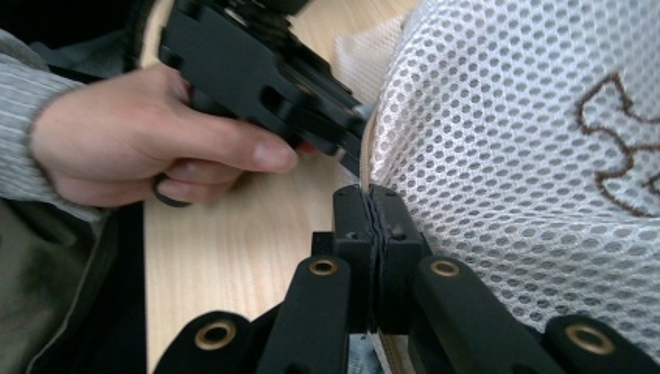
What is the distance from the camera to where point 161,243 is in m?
0.22

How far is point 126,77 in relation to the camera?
0.537ft

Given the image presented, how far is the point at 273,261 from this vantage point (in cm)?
19.7

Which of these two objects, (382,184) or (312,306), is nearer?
(312,306)

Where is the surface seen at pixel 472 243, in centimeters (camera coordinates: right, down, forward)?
(4.9, 1.9, 11.6)

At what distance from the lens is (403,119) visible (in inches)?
4.74

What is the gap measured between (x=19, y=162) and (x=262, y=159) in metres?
0.11

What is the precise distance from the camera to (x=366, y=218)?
0.09 meters

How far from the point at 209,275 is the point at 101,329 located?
17.2 cm

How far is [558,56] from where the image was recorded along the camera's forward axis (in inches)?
4.66

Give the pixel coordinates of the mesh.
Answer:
(531, 156)

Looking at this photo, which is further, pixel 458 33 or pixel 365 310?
pixel 458 33

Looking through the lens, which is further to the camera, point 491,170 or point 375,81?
point 375,81

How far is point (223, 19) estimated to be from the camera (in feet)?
0.39

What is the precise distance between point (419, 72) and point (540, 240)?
0.07 meters

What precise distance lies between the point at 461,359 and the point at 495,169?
0.09 m

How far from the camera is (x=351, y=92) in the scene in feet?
0.63

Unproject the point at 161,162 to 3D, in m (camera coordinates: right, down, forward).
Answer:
(-0.079, -0.012, 0.159)
